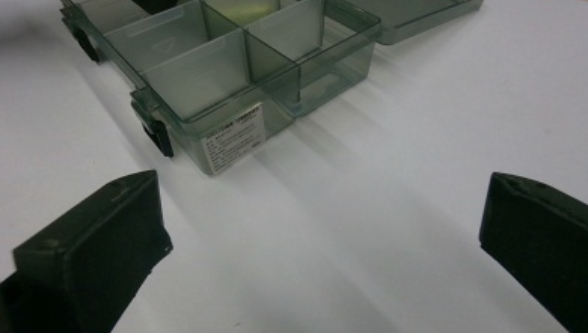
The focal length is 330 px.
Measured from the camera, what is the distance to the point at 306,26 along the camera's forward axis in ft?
0.710

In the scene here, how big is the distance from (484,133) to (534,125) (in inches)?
1.24

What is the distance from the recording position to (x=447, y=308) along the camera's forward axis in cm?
13.2

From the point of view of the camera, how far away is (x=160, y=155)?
183 millimetres

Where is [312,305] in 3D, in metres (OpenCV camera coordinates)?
(0.008, 0.057, 0.134)

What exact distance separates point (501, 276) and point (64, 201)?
21.0 centimetres

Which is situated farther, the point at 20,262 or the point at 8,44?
the point at 8,44

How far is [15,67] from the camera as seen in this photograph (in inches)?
9.33

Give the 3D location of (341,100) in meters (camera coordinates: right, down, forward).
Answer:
(0.030, -0.042, 0.208)

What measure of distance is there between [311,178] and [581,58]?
216 millimetres

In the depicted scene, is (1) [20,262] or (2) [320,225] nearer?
(1) [20,262]

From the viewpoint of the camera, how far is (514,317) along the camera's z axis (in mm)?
130

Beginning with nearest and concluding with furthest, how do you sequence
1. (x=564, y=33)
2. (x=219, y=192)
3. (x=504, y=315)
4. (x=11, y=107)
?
(x=504, y=315)
(x=219, y=192)
(x=11, y=107)
(x=564, y=33)

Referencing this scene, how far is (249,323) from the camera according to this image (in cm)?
13.1

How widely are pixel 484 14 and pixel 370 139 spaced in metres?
0.176

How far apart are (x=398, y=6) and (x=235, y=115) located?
0.653 feet

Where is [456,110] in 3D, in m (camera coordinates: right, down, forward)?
(0.099, -0.034, 0.200)

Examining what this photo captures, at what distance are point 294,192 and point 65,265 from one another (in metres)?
0.119

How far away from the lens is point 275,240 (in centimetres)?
15.2

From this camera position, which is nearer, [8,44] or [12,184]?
[12,184]

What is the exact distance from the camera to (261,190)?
0.168 metres

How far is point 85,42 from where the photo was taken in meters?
0.225

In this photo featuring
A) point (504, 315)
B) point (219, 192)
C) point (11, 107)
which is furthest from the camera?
point (11, 107)
